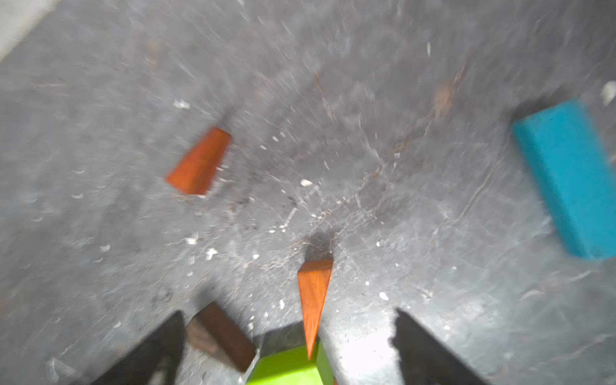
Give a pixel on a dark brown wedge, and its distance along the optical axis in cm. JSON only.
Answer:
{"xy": [218, 334], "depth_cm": 18.2}

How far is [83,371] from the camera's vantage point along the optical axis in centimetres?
23.4

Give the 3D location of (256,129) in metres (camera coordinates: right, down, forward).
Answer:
(-0.049, -0.054, 0.205)

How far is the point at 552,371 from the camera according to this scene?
0.534 ft

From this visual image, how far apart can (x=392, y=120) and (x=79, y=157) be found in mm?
339

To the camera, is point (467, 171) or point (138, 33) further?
point (138, 33)

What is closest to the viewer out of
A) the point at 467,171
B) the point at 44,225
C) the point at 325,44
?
the point at 467,171

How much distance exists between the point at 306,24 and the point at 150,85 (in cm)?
17.1

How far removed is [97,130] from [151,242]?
0.454 ft

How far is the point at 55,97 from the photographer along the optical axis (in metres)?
0.252

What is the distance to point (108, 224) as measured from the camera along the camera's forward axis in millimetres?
233

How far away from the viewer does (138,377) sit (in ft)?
0.202

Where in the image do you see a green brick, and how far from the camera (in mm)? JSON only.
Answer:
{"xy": [287, 373], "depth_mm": 164}

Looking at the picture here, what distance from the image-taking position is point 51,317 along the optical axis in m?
0.245

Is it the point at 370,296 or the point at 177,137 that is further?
the point at 177,137

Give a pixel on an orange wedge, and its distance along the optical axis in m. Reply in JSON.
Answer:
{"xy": [314, 294], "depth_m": 0.161}

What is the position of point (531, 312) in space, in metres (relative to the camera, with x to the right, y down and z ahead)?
(0.155, 0.078, 0.165)

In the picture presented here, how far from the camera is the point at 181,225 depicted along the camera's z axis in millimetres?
216

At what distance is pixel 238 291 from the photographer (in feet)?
0.666

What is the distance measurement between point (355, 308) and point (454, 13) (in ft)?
0.749
